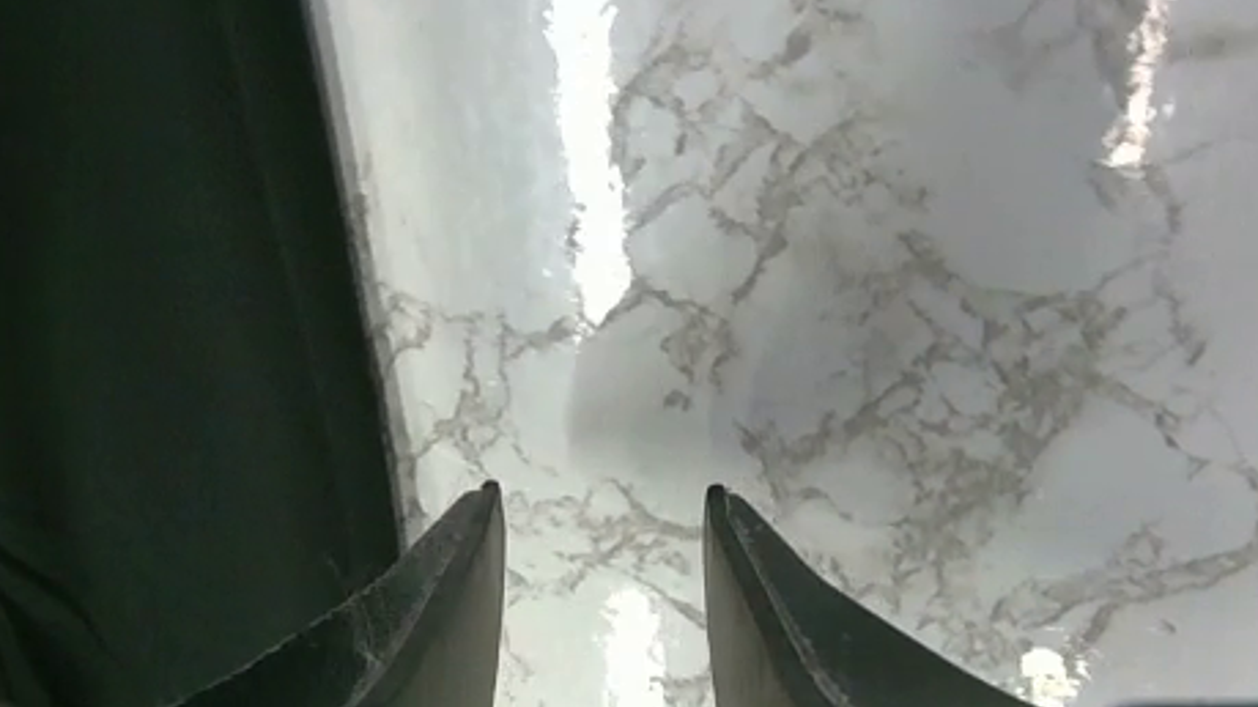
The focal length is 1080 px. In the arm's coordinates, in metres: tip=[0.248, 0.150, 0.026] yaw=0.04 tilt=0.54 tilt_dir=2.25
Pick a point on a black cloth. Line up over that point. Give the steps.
Black cloth: at (67, 464)
Spot straight below the gripper: (637, 463)
Error right in the picture ≈ -0.110 m
Error up in the picture ≈ -0.018 m
Picture right, in the arm's axes = (cos(yaw), sin(yaw)) = (cos(0.04), sin(0.04)) = (0.999, 0.040)
Picture up, in the arm's axes = (-sin(yaw), cos(yaw)) = (-0.040, 0.999)
Move = error right × picture right + error up × picture up = -0.110 × (0.999, 0.040) + (-0.018) × (-0.040, 0.999) = (-0.109, -0.022) m
New position = tip + move = (0.248, 0.150) + (-0.109, -0.022) = (0.139, 0.128) m
Distance to move = √((-0.109)² + (-0.022)²) = 0.111 m
Lined up to begin with (within 0.02 m)? 0.111 ≥ 0.02, so no
